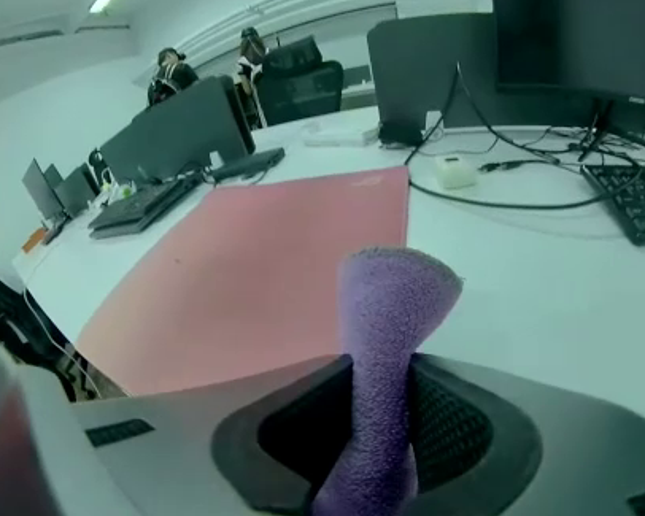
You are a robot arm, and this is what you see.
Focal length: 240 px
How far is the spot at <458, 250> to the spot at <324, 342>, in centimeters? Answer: 14.6 centimetres
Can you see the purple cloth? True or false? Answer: true
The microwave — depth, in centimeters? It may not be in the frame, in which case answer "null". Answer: null
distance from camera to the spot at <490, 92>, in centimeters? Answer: 33.6 centimetres
